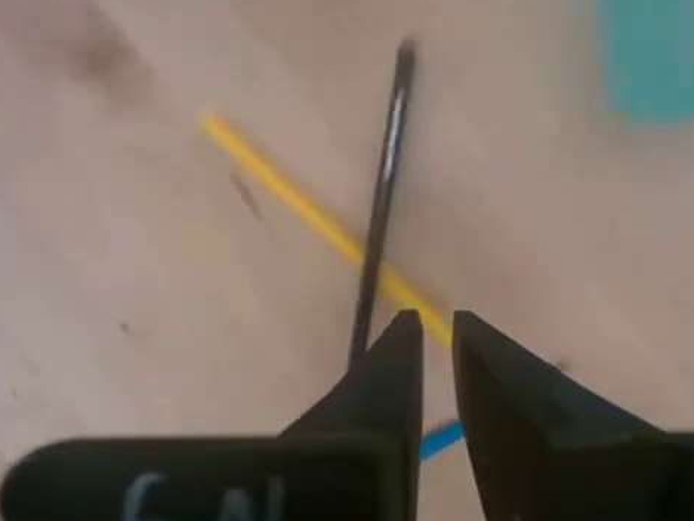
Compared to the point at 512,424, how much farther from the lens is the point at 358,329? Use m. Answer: 0.152
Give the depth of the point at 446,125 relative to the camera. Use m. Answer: 0.209
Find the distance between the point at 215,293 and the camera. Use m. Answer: 0.233
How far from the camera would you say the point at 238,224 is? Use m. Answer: 0.229
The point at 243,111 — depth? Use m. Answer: 0.226
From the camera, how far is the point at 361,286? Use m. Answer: 0.217
